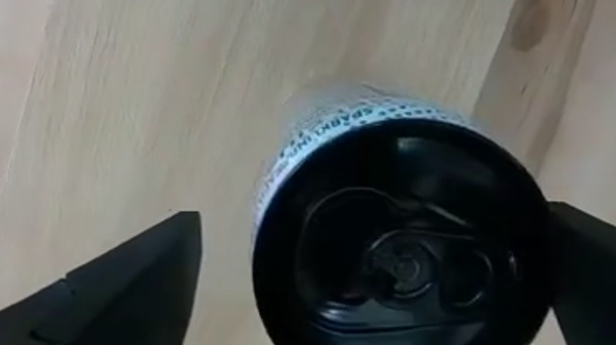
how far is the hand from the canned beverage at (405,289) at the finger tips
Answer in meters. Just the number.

0.016

